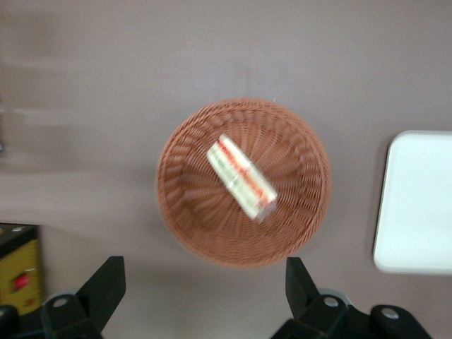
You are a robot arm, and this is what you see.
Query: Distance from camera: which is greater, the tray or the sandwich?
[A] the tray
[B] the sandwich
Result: A
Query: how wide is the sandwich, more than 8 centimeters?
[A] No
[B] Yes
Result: A
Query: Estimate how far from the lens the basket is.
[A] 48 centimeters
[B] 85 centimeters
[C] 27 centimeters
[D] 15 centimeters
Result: A
